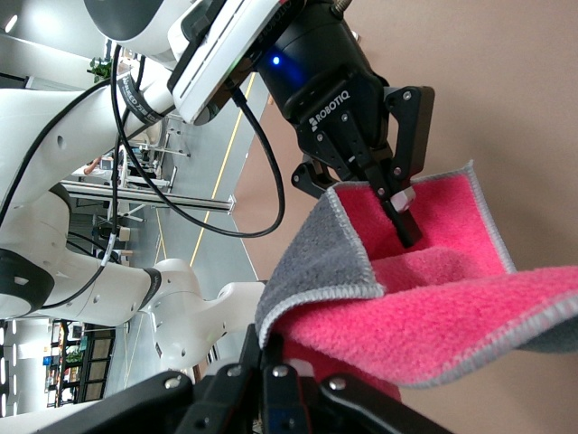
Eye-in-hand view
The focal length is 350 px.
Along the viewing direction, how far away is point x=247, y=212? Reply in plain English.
Looks like 1.314 meters.
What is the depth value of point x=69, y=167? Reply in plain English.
I'd estimate 0.424 meters.
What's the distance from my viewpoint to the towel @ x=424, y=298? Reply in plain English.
The depth is 0.122 meters.
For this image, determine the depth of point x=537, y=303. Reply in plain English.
Maybe 0.107 meters.
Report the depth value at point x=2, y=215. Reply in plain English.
0.402 meters from the camera.
